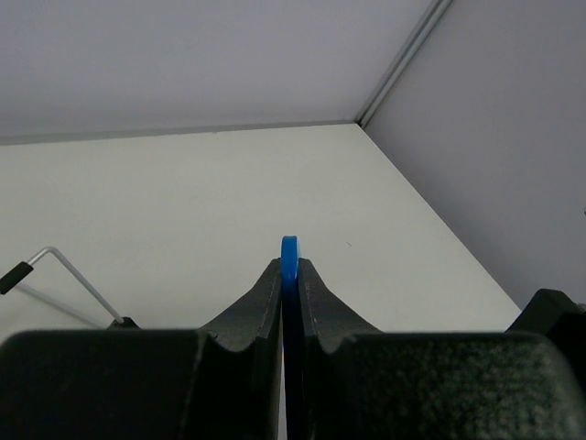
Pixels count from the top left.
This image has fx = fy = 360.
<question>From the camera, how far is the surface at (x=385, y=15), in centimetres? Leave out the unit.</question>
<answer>70.8</answer>
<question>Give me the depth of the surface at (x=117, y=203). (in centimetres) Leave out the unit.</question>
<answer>47.5</answer>
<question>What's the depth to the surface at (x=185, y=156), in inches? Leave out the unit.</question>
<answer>23.2</answer>
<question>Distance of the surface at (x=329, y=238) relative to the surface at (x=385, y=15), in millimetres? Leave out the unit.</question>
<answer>466</answer>
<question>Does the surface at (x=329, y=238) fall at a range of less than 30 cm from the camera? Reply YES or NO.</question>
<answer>NO</answer>
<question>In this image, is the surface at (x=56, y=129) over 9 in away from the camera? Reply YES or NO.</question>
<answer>YES</answer>
